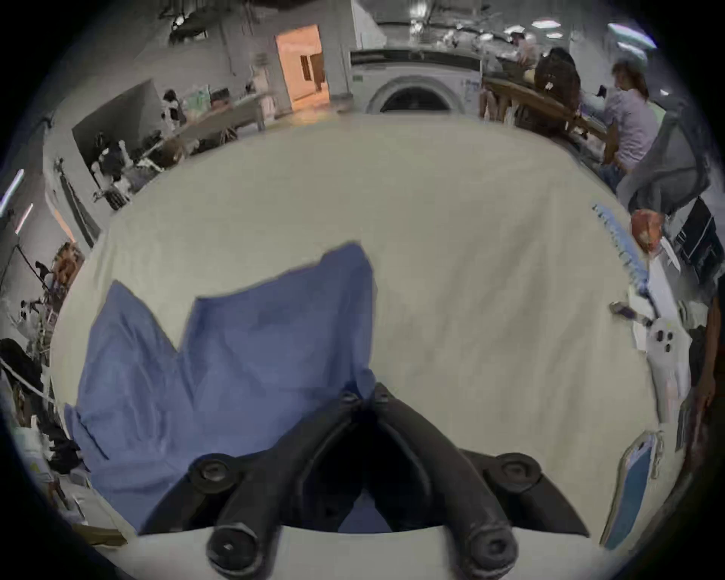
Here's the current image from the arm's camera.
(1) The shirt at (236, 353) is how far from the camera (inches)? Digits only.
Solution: 5.0
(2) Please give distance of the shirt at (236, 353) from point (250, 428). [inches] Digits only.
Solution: 2.0
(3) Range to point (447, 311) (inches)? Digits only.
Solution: 5.9
